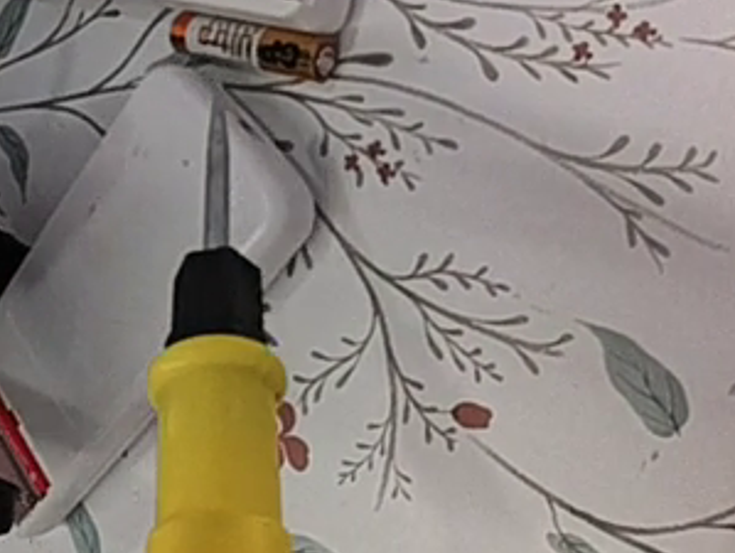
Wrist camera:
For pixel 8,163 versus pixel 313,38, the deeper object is pixel 8,163.
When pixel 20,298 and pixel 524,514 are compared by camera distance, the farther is pixel 20,298.
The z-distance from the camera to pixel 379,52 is 17.6 cm.
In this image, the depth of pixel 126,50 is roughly 21.0 cm.
